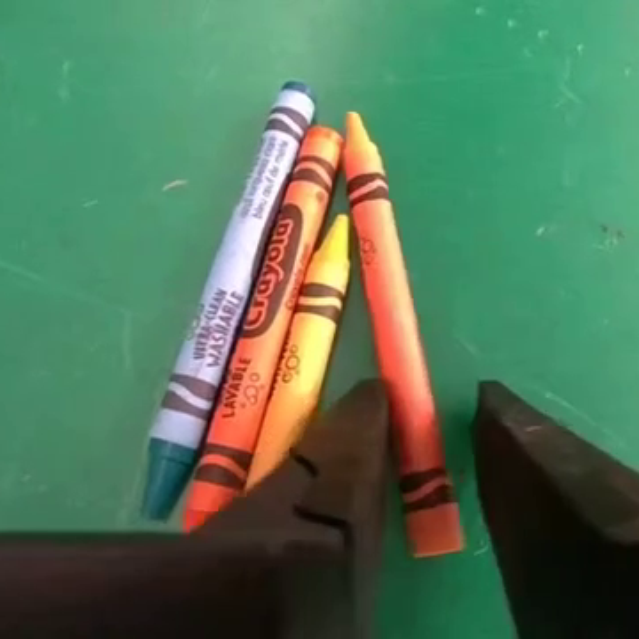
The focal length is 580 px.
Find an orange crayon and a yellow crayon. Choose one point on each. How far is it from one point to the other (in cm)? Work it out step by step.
Orange crayon: pixel (433, 529), depth ≈ 10.1 cm
Yellow crayon: pixel (304, 364), depth ≈ 10.4 cm
Offset in the image plane ≈ 3.7 cm
Depth offset = 10.4 − 10.1 = 0.3 cm
Straight-line distance = √(offset in the image plane² + depth offset²) = √(3.7² + 0.3²) = 3.7 cm
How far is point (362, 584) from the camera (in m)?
0.075
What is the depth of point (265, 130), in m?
0.121
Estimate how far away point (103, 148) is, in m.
0.122
